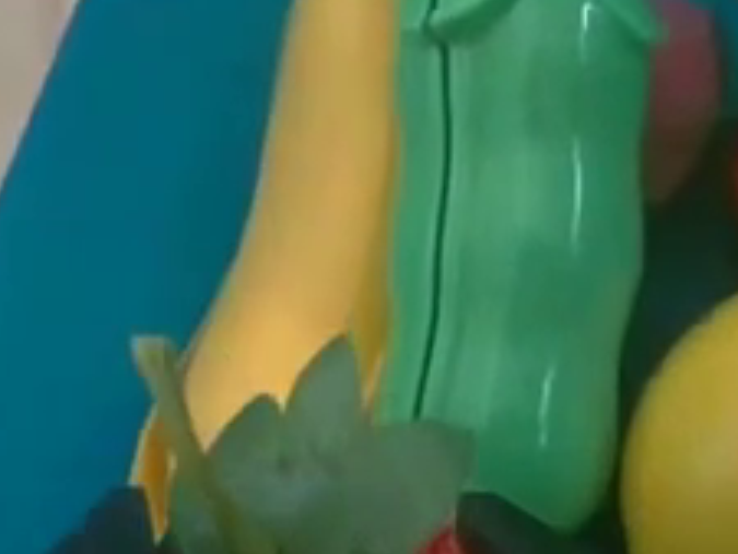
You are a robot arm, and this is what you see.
depth at the point at <513, 139>:
0.124 metres
sensor-to-point at <434, 286> distance:
0.126 metres
the point at <559, 411> distance from lens:
0.125 metres
